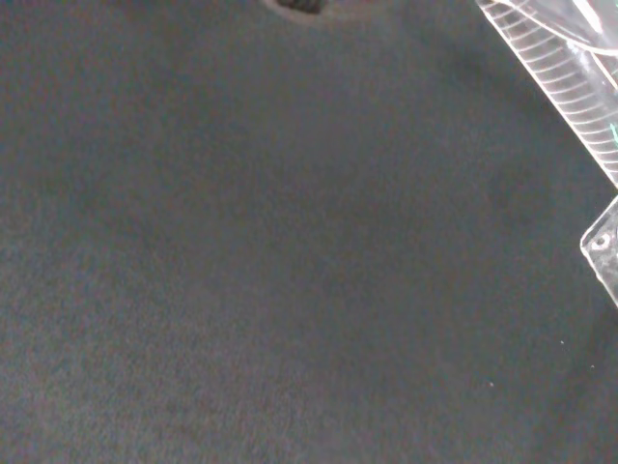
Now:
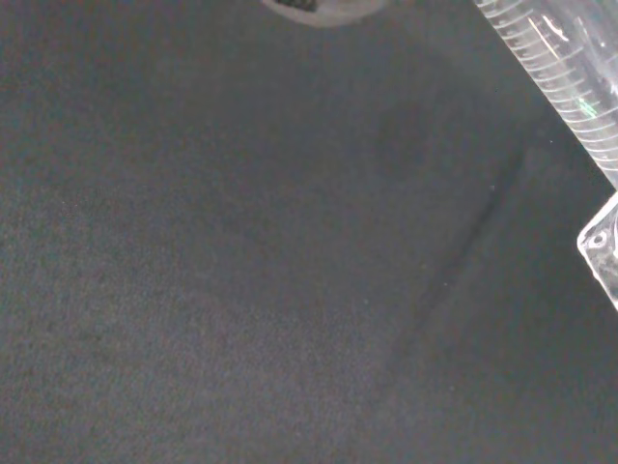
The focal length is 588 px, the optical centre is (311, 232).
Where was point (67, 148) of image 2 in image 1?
[165, 210]
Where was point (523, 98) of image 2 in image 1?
out of view
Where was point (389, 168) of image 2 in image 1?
[505, 226]
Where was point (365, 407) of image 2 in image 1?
out of view
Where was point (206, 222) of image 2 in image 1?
[300, 286]
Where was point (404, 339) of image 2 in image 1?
[546, 437]
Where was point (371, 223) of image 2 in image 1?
[489, 289]
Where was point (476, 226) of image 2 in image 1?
out of view
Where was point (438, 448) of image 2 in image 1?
out of view
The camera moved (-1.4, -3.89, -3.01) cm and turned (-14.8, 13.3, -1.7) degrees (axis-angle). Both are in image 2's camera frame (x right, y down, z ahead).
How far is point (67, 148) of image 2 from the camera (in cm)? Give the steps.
Same point in image 1: (165, 210)
Lens distortion: small
With the camera's turn undone = (165, 210) rotated by (14.8, -13.3, 1.7) degrees = (-1, 35)
Disparity in y = 35 − 148 = -113 px
Pixels from centre = 35 − 232 = -197 px
Depth = (focal length × move down − pixels from centre × move ahead) / disparity = (588 × (-3.89) − (-197) × (-3.01)) / (-113) = (-2287.32 − 592.97) / (-113) = -2880.29 / (-113) = 25.5 cm
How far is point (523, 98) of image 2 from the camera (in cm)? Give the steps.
Same point in image 1: out of view, so can't triangulate
Depth by eye ≈ 31.8 cm
